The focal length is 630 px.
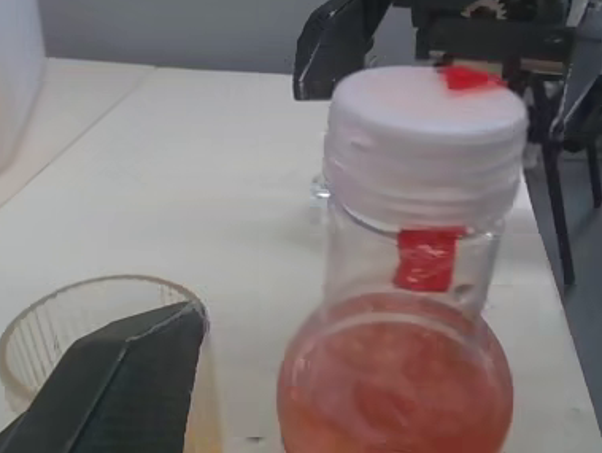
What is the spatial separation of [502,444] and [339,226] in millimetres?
71

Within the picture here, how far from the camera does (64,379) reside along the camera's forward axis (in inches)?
2.83

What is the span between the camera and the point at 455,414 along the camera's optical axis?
5.49 inches

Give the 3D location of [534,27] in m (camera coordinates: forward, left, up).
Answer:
(0.217, -0.082, 0.070)

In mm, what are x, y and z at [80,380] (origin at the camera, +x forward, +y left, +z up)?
(71, 24, -17)

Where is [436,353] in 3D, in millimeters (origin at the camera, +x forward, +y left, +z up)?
(139, -30, -28)

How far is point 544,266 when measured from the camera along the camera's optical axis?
1.330 ft

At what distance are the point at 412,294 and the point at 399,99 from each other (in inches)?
1.60

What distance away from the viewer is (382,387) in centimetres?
14.0

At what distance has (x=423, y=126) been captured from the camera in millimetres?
108

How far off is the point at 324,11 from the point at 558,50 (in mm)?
84

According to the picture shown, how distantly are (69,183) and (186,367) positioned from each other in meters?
0.447

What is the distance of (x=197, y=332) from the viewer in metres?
0.098

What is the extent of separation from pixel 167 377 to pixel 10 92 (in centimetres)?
46.3

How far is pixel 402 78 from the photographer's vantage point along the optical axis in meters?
0.125

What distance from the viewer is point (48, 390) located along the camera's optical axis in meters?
0.071

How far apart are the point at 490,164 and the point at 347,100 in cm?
2.8

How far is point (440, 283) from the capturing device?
0.128m
